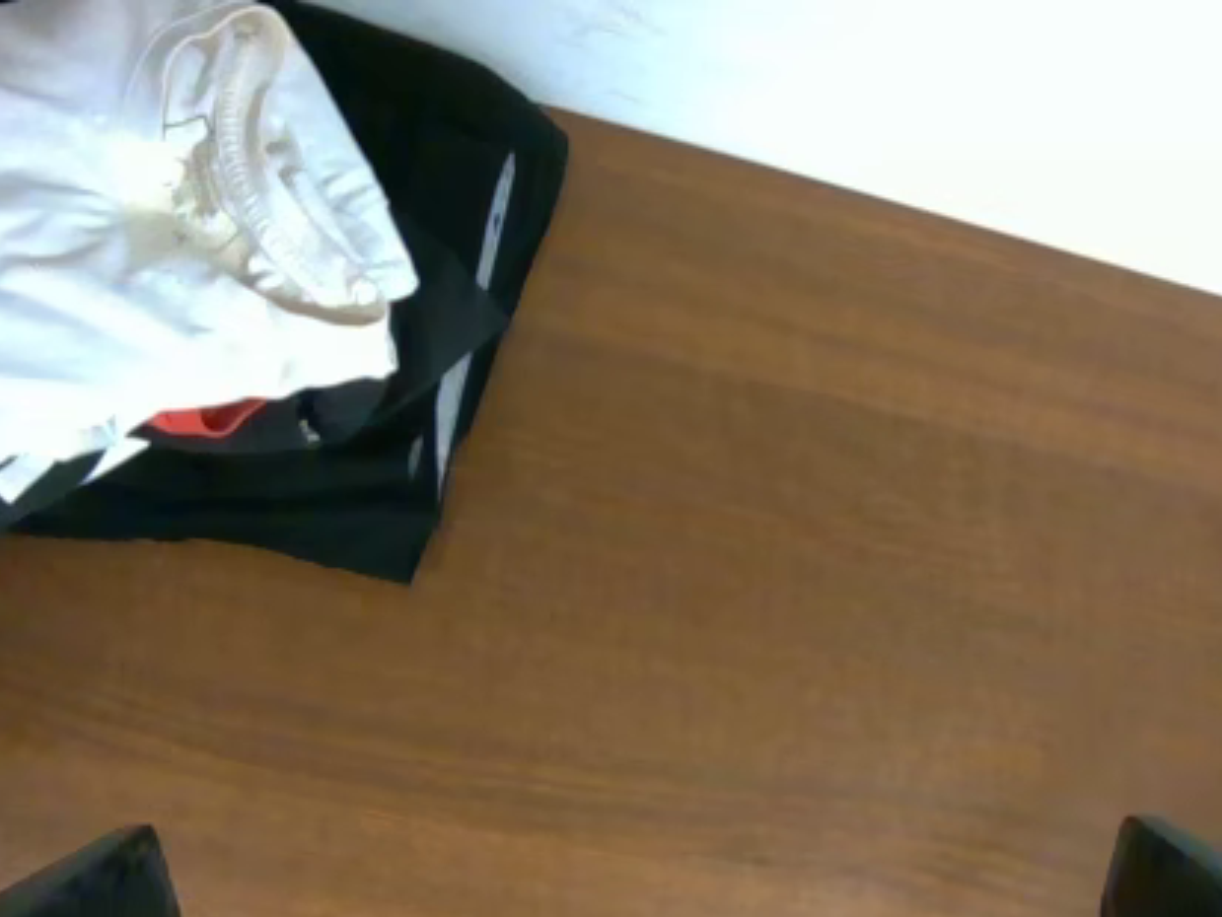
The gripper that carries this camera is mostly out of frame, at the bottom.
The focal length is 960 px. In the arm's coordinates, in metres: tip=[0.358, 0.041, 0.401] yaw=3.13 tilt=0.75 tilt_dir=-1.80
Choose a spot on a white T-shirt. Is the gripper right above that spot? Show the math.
White T-shirt: at (87, 252)
Going straight down, the gripper lands at: (485, 815)
Offset right in the picture ≈ -0.180 m
Offset up in the picture ≈ 0.224 m
Picture right, in the arm's axes = (cos(yaw), sin(yaw)) = (cos(3.13), sin(3.13)) = (-1.000, 0.012)
Picture up, in the arm's axes = (-sin(yaw), cos(yaw)) = (-0.012, -1.000)
Move = offset right · picture right + offset up · picture up = -0.180 · (-1.000, 0.012) + 0.224 · (-0.012, -1.000) = (0.177, -0.226) m
Target = tip + move = (0.358, 0.041) + (0.177, -0.226) = (0.535, -0.185) m
Distance to move = √(0.177² + (-0.226)²) = 0.287 m
Lined up (within 0.02 m)? 0.287 ≥ 0.02, so no
